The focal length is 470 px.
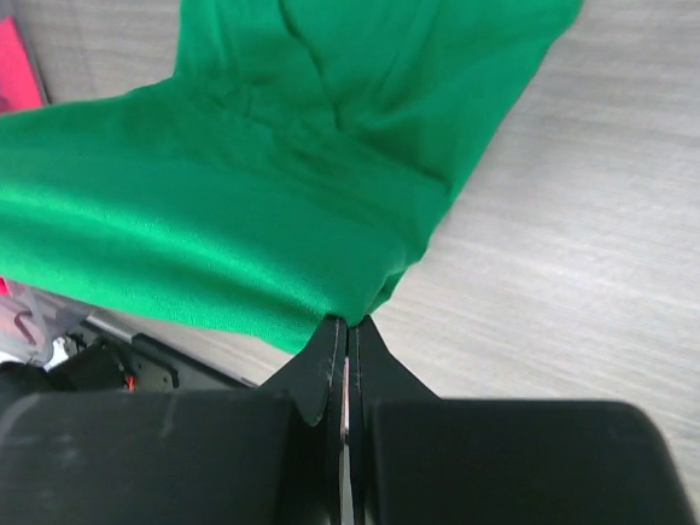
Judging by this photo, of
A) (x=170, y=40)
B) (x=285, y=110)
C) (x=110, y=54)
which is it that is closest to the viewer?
(x=285, y=110)

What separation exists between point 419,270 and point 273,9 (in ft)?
0.602

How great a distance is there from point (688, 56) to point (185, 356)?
0.471m

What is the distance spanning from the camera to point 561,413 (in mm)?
33

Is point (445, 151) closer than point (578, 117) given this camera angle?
No

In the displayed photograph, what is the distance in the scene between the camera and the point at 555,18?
0.215 metres

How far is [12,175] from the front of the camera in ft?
0.603

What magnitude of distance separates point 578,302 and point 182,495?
0.276 meters

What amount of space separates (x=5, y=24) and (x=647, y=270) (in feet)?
1.733

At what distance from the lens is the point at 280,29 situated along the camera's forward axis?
28.2cm

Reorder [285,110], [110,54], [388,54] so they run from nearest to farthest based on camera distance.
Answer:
[388,54] < [285,110] < [110,54]

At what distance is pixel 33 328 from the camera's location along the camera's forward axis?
526 mm

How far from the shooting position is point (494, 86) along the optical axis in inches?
9.33

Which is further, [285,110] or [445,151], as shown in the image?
[285,110]

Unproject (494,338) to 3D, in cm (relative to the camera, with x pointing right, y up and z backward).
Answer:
(9.3, -4.9, -30.3)

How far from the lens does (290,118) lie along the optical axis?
295 mm

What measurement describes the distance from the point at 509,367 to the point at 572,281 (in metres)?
0.075

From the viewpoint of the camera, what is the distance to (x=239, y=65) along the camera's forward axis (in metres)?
0.303

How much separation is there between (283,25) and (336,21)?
35mm

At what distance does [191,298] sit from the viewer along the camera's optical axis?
166 mm

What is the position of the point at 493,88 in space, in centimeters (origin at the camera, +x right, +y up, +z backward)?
(7.3, 8.8, -23.8)

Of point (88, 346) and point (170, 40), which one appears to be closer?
point (170, 40)

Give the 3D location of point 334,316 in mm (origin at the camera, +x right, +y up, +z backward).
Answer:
(-4, -15, -134)
